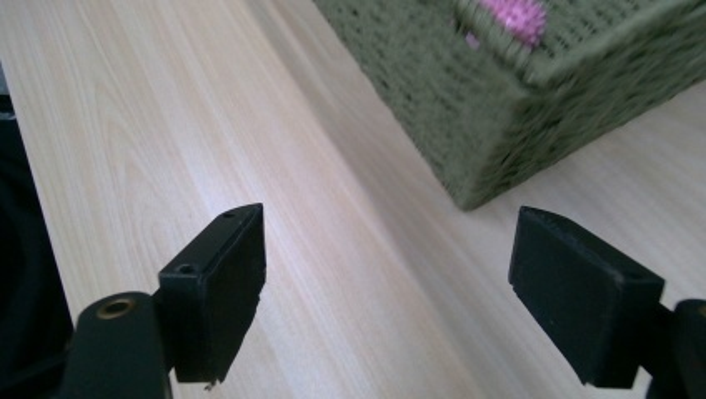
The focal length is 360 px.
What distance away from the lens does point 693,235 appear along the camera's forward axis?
18.0cm

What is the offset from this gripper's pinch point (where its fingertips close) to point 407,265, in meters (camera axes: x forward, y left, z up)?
(0.087, -0.021, -0.030)

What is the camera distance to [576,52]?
0.321ft

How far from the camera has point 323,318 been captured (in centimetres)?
19.9

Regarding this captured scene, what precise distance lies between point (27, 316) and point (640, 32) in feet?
1.386

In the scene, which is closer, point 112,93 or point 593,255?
point 593,255

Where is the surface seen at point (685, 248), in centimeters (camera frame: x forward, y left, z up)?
(17.9, -16.5, -2.5)

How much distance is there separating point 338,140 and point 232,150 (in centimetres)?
7.3

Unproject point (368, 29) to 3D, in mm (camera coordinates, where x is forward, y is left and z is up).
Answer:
(191, -9, 90)

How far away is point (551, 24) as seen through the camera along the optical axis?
224 mm

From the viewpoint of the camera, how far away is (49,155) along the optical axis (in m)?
0.267

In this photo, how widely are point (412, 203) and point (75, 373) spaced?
0.177 metres

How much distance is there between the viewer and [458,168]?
17.3cm

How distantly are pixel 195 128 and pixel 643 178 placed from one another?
27.4cm

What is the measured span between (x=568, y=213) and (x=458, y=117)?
0.096 meters

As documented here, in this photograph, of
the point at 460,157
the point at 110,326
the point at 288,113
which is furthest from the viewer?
the point at 288,113

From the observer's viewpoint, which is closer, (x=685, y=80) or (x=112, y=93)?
(x=685, y=80)

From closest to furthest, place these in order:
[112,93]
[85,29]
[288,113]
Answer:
[288,113], [112,93], [85,29]

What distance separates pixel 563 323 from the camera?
0.079 metres

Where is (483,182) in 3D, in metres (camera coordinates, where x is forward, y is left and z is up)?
(0.162, -0.059, 0.008)

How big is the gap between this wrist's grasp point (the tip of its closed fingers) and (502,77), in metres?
0.056

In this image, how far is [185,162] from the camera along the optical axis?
245mm

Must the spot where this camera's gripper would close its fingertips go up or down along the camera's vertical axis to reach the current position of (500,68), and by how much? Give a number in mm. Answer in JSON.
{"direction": "up", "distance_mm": 45}

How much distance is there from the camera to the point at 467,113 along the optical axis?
0.453ft

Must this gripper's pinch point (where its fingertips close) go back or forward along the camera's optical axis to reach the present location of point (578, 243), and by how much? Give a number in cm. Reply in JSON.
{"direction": "back", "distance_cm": 3.7}

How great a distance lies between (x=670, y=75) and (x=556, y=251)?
13.8cm

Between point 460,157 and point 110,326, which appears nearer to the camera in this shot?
point 110,326
